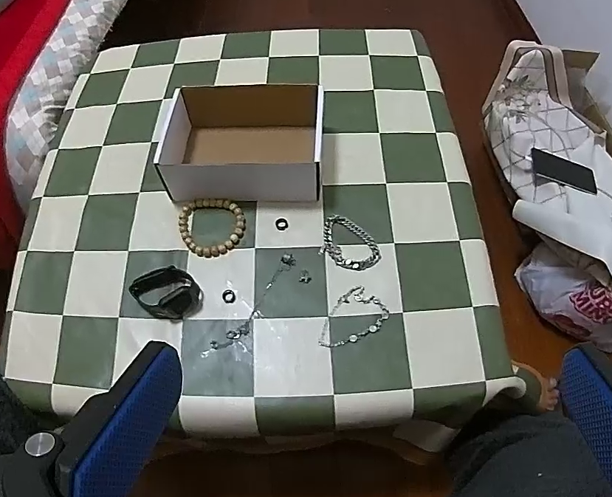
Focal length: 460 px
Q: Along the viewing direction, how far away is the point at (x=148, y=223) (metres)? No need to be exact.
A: Roughly 0.51 m
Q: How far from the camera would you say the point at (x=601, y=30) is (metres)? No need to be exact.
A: Roughly 0.88 m
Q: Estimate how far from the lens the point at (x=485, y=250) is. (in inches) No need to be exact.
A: Roughly 19 in
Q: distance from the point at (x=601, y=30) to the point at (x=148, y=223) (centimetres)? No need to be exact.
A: Roughly 112 cm
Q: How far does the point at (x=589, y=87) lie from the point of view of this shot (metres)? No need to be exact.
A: Roughly 0.95 m
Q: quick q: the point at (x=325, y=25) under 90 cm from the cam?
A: No
